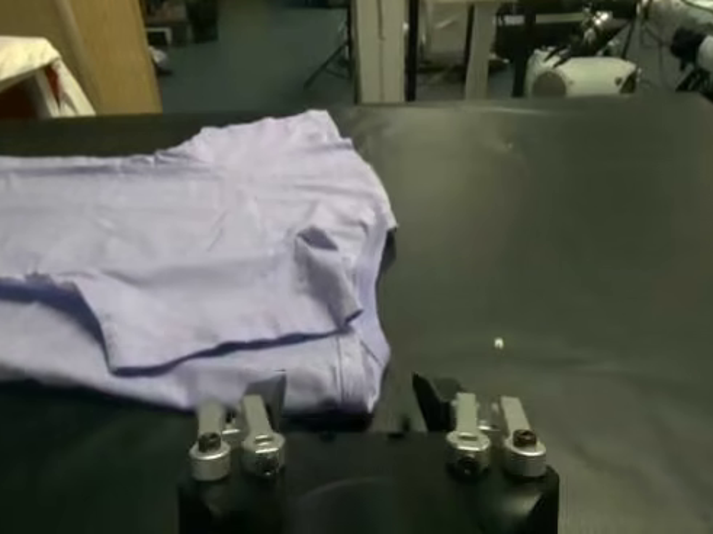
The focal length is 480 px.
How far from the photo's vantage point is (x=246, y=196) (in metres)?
0.42

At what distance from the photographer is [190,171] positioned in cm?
46.6

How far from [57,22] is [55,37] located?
6.2 centimetres

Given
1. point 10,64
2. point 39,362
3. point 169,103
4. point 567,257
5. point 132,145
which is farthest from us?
point 169,103

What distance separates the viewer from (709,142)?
0.48 meters

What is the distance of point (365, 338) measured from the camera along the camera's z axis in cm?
26.9

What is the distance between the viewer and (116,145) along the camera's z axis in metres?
0.54

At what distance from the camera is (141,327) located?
0.28 m

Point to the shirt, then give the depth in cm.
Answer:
(153,232), 38.1 cm

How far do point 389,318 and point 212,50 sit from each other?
467.6cm

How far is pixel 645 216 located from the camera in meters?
0.38

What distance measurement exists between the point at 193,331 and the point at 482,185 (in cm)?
27.9

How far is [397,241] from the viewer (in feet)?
1.20

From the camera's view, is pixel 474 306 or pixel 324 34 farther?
pixel 324 34

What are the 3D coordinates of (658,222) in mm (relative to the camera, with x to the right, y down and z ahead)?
(228, -33, 374)

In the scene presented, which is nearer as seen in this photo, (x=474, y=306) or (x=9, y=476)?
(x=9, y=476)

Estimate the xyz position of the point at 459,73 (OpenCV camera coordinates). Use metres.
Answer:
(0.702, -1.325, 3.334)

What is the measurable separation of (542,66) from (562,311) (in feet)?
8.65
